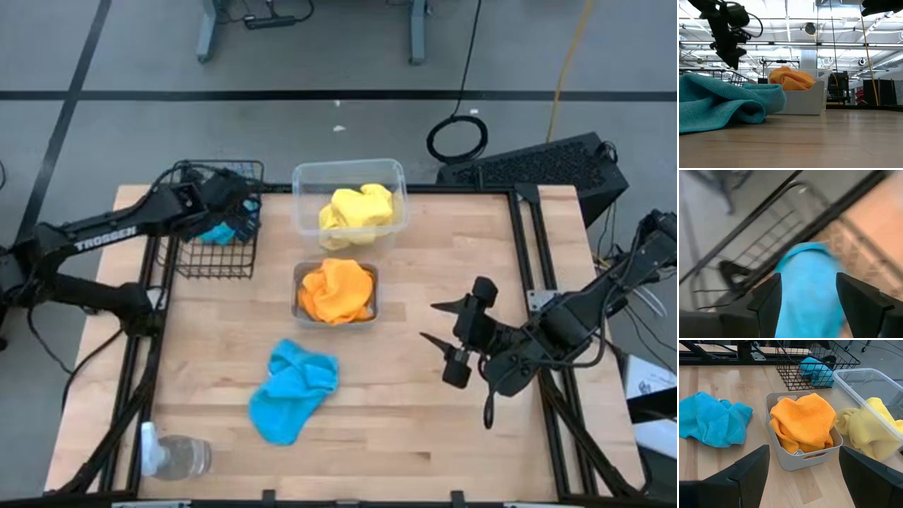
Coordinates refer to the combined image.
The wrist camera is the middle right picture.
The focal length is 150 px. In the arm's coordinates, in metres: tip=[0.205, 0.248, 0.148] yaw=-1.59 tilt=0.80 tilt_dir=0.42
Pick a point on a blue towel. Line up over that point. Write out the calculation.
Blue towel: at (810, 288)
Going straight down, the gripper lands at: (840, 298)
Offset right in the picture ≈ -0.036 m
Offset up in the picture ≈ 0.012 m
Picture right, in the arm's axes = (cos(yaw), sin(yaw)) = (cos(-1.59), sin(-1.59)) = (-0.019, -1.000)
Picture up, in the arm's axes = (-sin(yaw), cos(yaw)) = (1.000, -0.019)
Move = offset right · picture right + offset up · picture up = -0.036 · (-0.019, -1.000) + 0.012 · (1.000, -0.019) = (0.013, 0.036) m
New position = tip + move = (0.205, 0.248) + (0.013, 0.036) = (0.218, 0.284) m
Length of the move = √(0.013² + 0.036²) = 0.038 m
Already lined up (within 0.02 m)? 0.038 ≥ 0.02, so no
